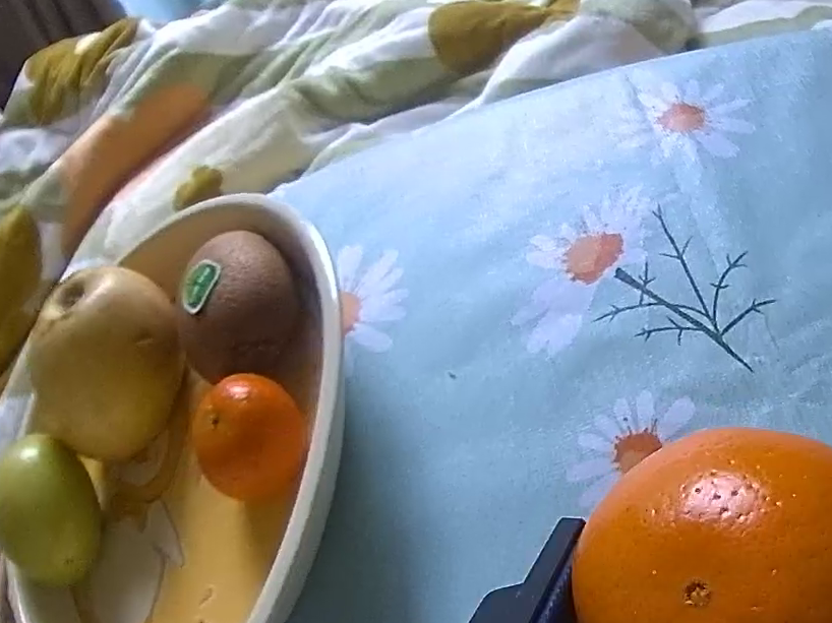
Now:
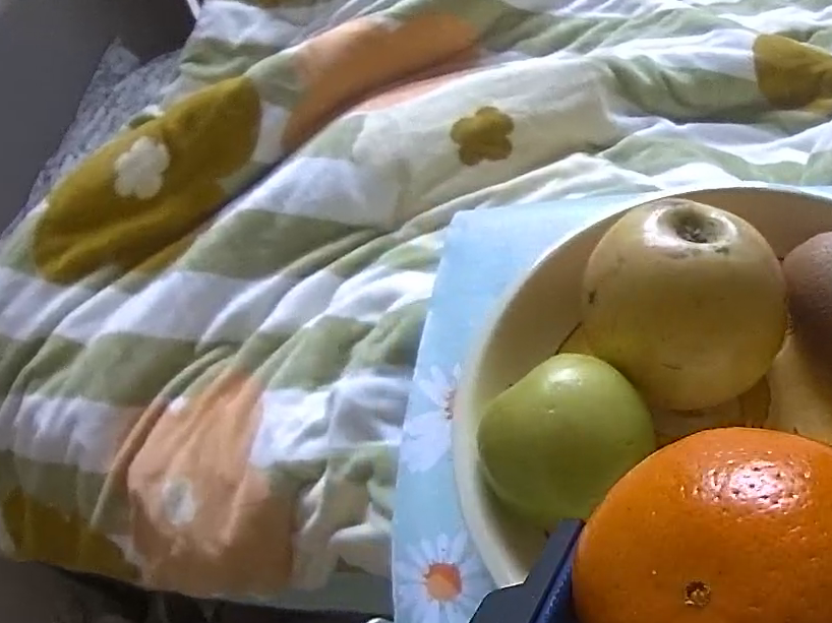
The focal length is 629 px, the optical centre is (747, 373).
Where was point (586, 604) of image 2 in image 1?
on the gripper
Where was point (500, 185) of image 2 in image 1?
hidden
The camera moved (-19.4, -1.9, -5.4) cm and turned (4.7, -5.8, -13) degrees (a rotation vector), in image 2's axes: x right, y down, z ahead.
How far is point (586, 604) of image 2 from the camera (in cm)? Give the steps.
Same point in image 1: it moves with the camera, so can't triangulate
Depth ~ 9.2 cm
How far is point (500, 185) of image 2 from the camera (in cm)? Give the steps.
Same point in image 1: hidden, so can't triangulate
Depth ~ 56.5 cm
